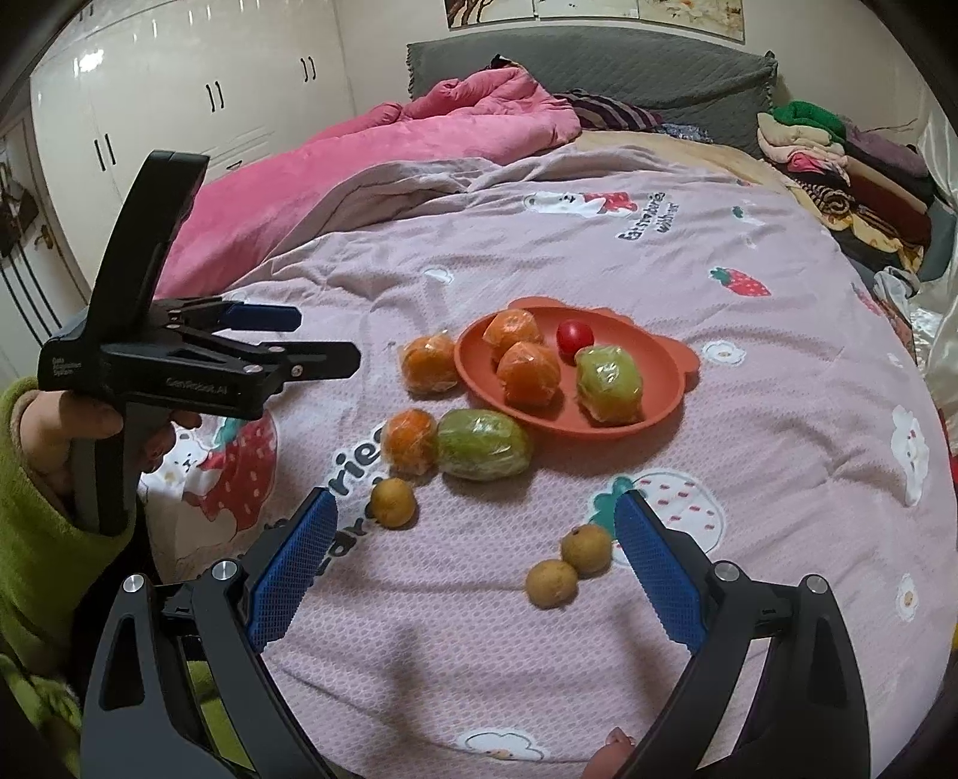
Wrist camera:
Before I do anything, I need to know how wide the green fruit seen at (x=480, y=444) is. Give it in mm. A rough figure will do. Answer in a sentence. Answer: To grasp the green fruit seen at (x=480, y=444), the gripper must open about 50 millimetres.
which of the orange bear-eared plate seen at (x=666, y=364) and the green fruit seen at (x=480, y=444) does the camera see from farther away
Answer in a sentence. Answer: Of the orange bear-eared plate seen at (x=666, y=364) and the green fruit seen at (x=480, y=444), the one sitting further away is the orange bear-eared plate.
